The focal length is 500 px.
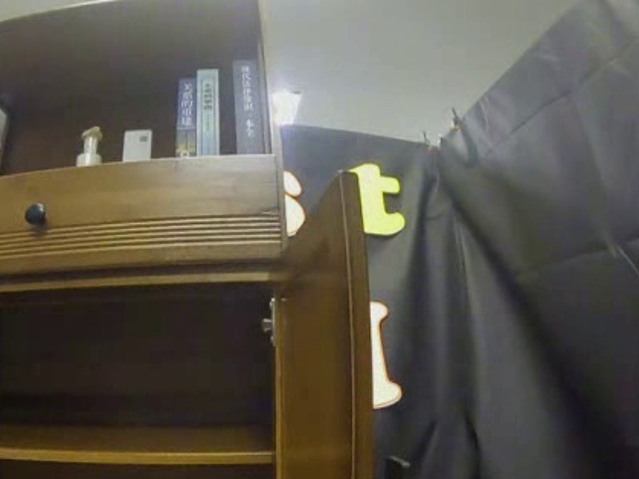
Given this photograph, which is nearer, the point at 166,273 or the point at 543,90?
the point at 166,273

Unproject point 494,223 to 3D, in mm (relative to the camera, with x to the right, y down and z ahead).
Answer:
(460, -68, 1245)

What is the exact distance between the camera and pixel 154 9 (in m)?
0.77

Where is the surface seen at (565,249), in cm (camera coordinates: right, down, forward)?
(51.6, -0.8, 95.0)

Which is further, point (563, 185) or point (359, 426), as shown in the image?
point (563, 185)

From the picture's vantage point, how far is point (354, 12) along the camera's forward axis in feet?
5.83

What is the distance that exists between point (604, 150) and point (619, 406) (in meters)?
0.53

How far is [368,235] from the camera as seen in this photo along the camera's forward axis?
1.46m

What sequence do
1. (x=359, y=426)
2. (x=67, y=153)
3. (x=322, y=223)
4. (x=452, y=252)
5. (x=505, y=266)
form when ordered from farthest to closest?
1. (x=452, y=252)
2. (x=505, y=266)
3. (x=67, y=153)
4. (x=322, y=223)
5. (x=359, y=426)

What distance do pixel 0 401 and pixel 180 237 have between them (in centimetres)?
56.3

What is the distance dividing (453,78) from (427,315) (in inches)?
43.27

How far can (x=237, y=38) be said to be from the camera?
0.86 metres

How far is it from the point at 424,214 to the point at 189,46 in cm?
93.7

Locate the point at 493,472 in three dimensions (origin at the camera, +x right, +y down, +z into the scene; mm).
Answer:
(439, 581, 989)

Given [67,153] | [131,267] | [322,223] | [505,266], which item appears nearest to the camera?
[322,223]

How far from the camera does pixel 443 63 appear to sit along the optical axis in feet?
6.03

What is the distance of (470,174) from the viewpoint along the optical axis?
1395 millimetres

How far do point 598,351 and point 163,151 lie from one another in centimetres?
91.7

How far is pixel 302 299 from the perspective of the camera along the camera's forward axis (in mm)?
389

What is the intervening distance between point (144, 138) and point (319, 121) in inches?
38.33

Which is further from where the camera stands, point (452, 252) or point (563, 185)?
point (452, 252)

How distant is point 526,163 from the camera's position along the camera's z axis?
1.11m

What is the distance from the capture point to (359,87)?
1.78 meters
